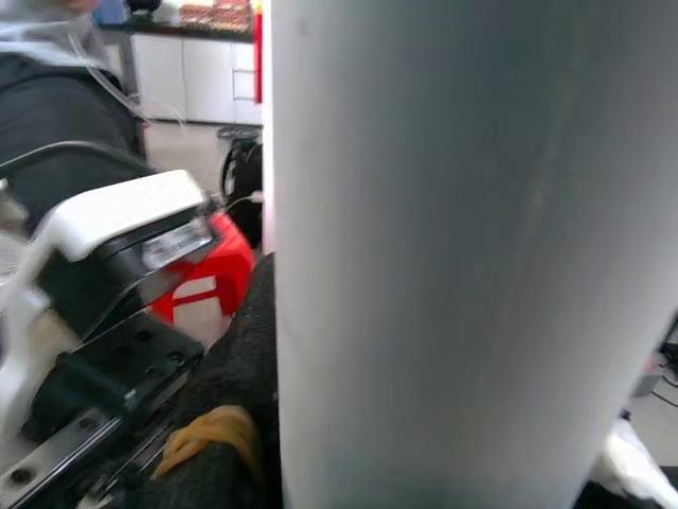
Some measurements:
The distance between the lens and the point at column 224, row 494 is 81 mm.
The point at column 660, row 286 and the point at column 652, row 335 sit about 16 mm from each other.
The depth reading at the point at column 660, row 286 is 67 mm.
